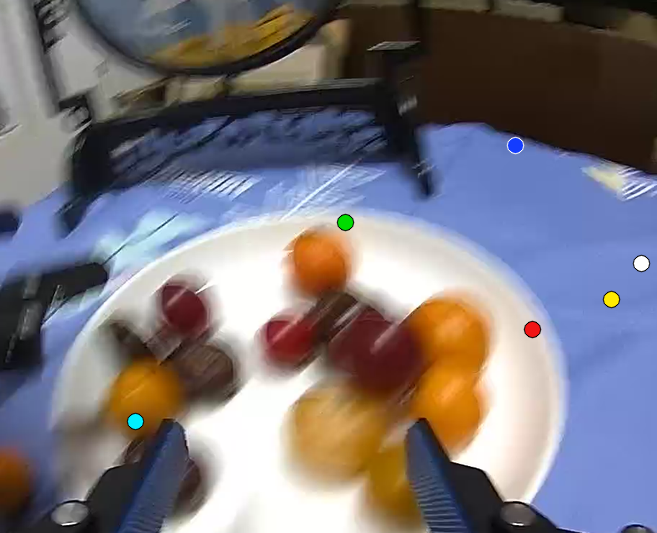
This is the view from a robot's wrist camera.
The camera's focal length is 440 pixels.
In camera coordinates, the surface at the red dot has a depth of 8.4 in.
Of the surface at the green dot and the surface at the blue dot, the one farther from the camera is the surface at the blue dot.
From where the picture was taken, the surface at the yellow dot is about 10.5 in away.
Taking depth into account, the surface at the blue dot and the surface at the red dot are 14.4 in apart.
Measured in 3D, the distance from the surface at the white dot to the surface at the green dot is 9.7 in.
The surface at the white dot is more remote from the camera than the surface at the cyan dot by 4.7 in.
